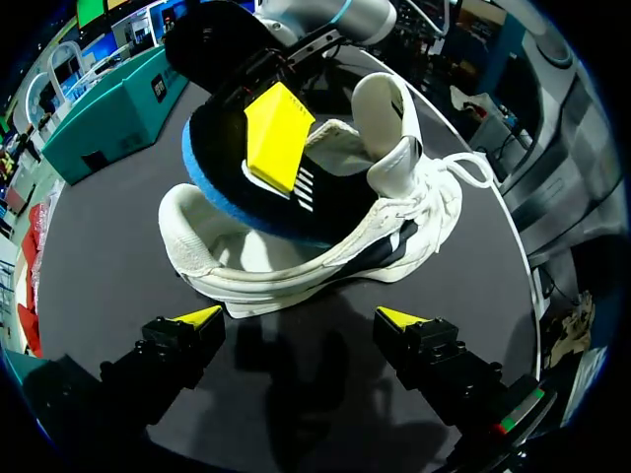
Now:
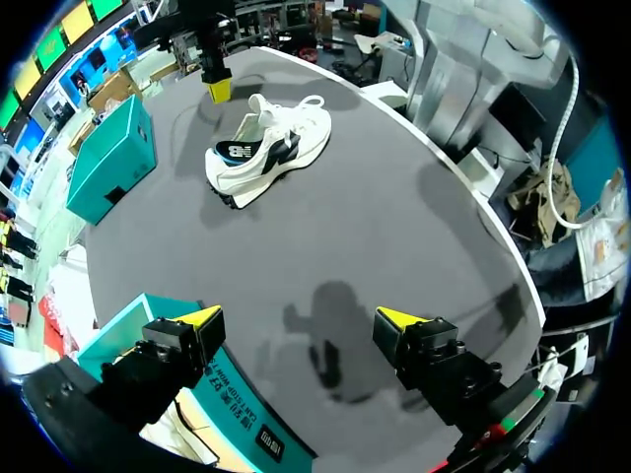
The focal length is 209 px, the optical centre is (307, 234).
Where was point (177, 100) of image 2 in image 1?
hidden
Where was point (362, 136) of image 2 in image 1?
[477, 248]
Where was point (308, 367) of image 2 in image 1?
out of view
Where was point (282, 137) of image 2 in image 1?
[394, 229]
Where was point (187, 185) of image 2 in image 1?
hidden
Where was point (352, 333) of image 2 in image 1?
out of view
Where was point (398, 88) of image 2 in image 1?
[487, 167]
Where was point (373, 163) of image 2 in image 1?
[478, 305]
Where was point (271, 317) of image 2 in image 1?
out of view
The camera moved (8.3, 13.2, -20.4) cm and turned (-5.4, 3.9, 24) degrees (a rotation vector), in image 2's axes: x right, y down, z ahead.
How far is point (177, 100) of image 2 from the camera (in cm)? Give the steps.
Same point in image 1: hidden, so can't triangulate
Depth ~ 57.5 cm
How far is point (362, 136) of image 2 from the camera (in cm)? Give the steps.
Same point in image 1: (477, 248)
Lens distortion: too large to triangulate
Depth ~ 44.1 cm
